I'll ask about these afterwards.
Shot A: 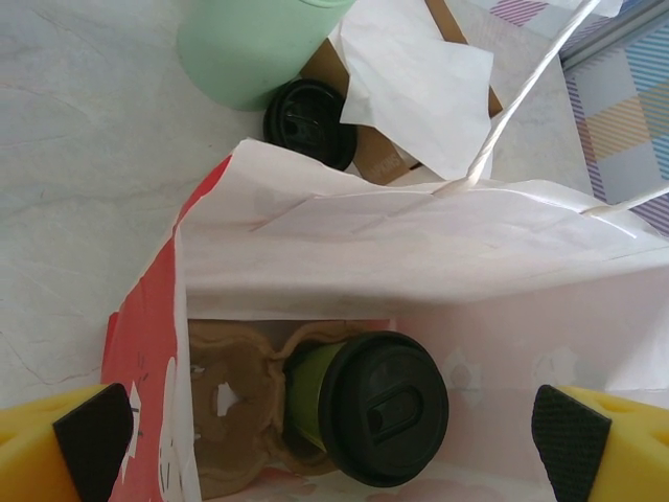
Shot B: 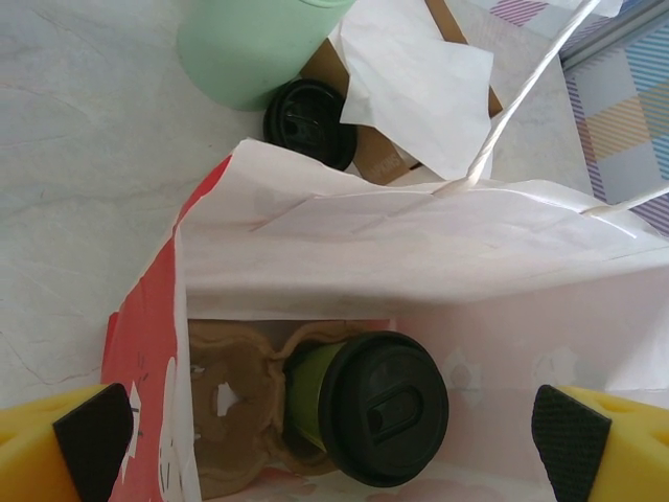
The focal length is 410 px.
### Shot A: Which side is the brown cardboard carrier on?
left

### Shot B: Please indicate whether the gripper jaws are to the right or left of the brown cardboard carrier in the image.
right

